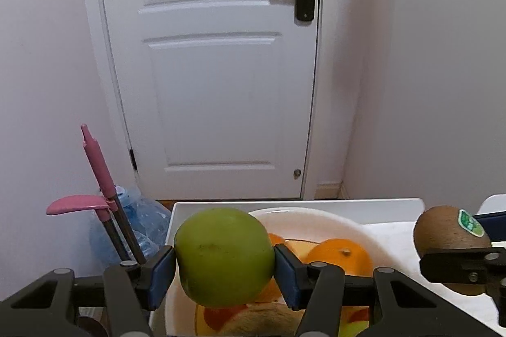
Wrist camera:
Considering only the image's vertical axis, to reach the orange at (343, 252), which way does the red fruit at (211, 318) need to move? Up.
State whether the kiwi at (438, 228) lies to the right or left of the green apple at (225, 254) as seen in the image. Right.
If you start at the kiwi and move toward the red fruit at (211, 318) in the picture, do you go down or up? Down.
